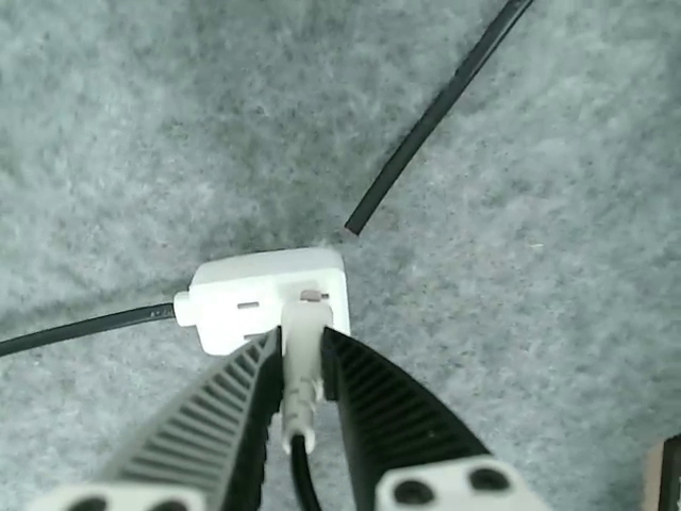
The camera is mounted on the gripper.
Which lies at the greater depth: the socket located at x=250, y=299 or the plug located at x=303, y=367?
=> the socket
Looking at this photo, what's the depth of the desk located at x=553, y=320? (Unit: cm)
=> 18.1 centimetres
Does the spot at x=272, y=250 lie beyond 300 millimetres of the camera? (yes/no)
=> no
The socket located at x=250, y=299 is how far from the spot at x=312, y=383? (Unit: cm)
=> 4.6 centimetres
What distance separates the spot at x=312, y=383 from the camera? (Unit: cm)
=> 12.0 centimetres
